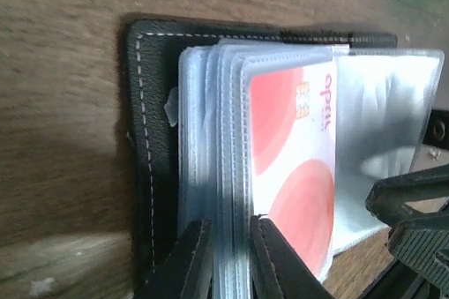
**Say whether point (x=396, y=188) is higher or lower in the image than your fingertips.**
Higher.

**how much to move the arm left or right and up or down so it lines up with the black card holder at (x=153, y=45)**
19 mm left; 51 mm up.

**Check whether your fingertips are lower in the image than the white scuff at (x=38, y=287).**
No.

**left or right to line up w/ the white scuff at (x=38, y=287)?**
Left.

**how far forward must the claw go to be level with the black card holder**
12 mm.

